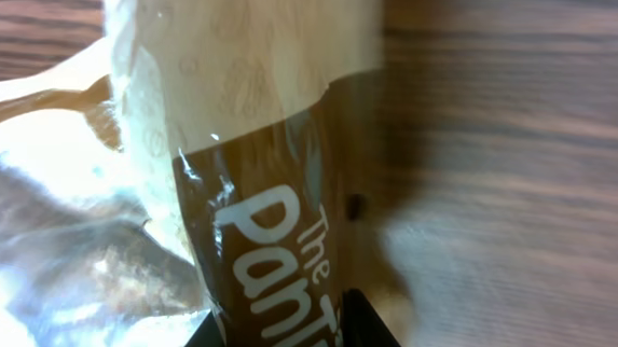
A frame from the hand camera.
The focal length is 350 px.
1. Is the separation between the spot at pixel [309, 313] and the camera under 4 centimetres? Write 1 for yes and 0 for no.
0
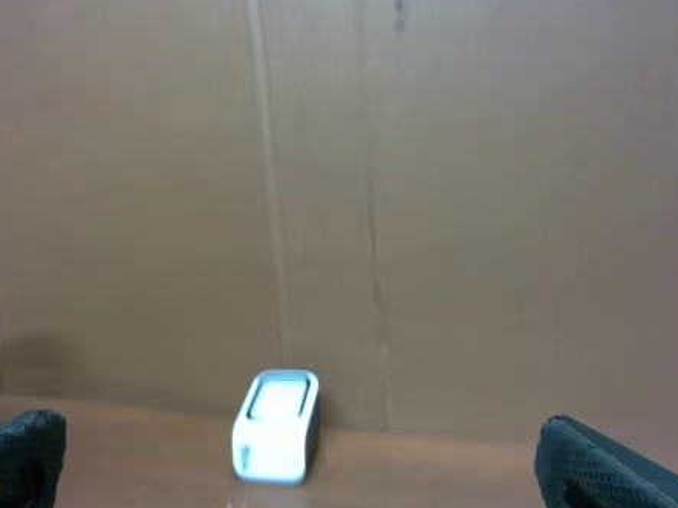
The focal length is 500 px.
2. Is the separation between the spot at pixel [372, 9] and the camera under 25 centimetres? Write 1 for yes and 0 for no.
0
